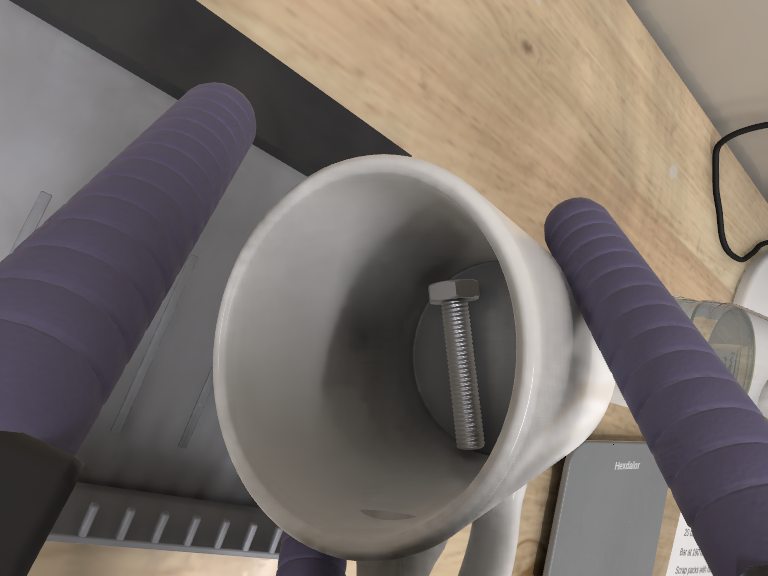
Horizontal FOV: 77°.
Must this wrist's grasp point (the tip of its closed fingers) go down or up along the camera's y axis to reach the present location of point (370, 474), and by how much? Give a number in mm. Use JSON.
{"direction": "down", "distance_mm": 60}

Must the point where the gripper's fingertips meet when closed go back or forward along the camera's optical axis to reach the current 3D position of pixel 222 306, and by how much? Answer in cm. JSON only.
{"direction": "back", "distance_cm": 2.2}

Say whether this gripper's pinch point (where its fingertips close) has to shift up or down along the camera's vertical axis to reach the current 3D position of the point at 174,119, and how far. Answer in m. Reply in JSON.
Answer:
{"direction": "up", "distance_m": 0.018}

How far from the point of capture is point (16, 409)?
4.0 centimetres

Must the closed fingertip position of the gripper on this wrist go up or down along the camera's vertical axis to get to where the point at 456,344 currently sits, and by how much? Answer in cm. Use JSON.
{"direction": "down", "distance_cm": 3.1}

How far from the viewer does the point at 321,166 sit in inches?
9.89

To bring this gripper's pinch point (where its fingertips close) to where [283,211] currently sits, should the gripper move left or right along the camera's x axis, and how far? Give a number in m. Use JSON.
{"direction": "left", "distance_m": 0.022}

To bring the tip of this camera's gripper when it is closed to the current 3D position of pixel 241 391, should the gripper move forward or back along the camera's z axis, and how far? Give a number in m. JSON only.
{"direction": "back", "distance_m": 0.022}

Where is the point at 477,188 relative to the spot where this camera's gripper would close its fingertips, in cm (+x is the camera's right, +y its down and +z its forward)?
(6.4, -5.5, 18.2)

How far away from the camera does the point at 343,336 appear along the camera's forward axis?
154mm

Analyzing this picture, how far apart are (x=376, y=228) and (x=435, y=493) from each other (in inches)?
2.76

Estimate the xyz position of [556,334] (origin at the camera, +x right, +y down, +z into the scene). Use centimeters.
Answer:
(3.0, 0.8, 8.5)

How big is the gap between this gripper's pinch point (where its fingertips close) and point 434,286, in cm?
3.5

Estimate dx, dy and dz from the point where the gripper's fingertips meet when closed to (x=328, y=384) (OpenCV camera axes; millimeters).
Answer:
(-15, 40, 5)

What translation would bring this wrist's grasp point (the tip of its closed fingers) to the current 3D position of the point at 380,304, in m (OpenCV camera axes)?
(0.000, 0.017, 0.025)

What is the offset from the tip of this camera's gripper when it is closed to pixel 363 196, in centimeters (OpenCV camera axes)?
(-0.3, -1.0, -2.6)

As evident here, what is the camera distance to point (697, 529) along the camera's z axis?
66 mm

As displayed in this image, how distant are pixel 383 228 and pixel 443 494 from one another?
70 millimetres

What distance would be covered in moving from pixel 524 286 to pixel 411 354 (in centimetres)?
11.4

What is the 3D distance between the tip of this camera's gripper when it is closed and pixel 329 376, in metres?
0.041
